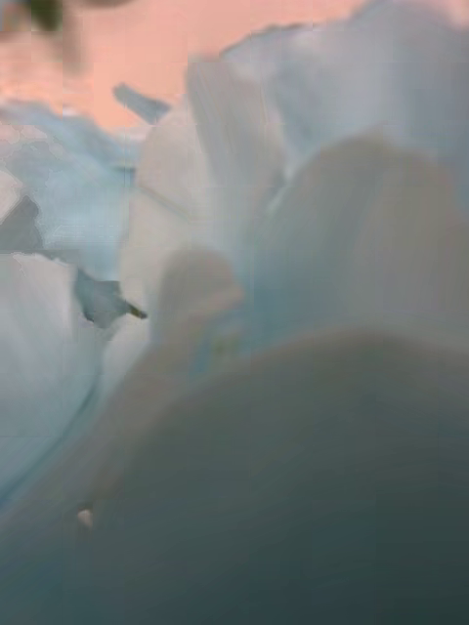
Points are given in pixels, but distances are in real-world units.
1. Please give distance of point (218,37) from point (211,41).
0.7 cm
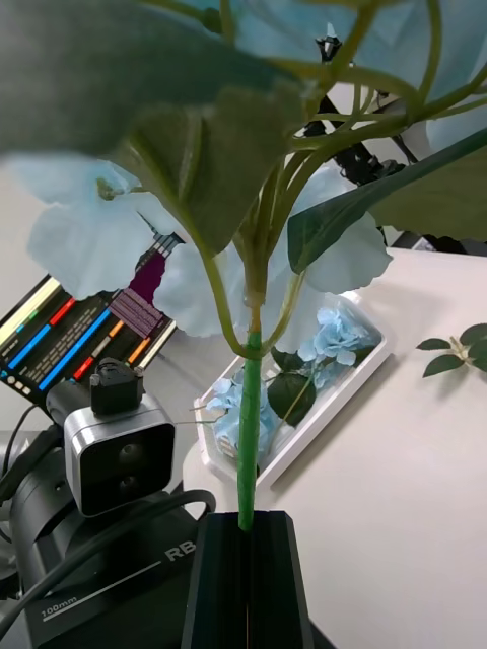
2. Please give distance of point (156,609) from point (293,517).
Options: 33.0 cm | 15.8 cm | 22.8 cm | 47.7 cm
47.7 cm
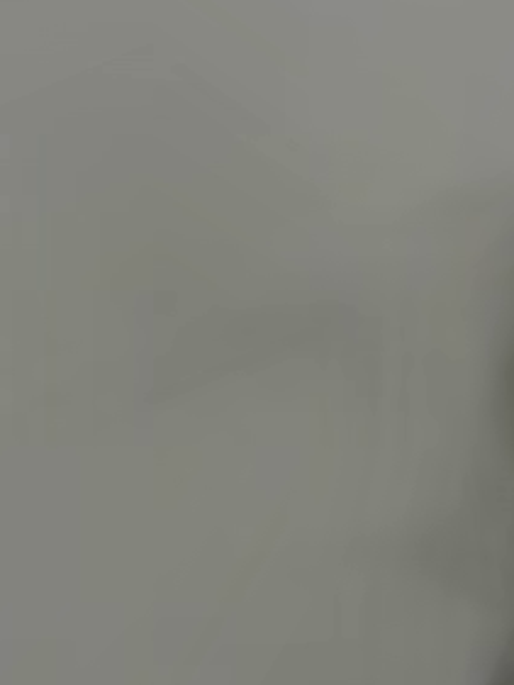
3. Please give distance of point (412,115) from point (395,237).
Options: 0.8 cm | 1.8 cm | 8.3 cm | 3.9 cm
3.9 cm
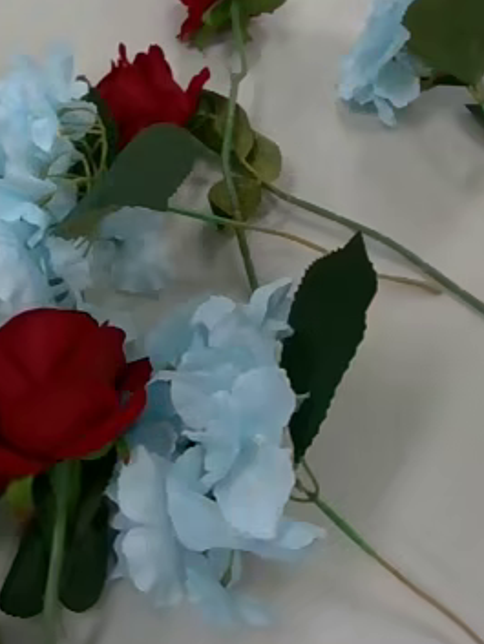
4. Please give distance of point (209,550) from point (289,165).
Options: 28.7 cm | 41.1 cm | 14.0 cm | 20.1 cm
28.7 cm
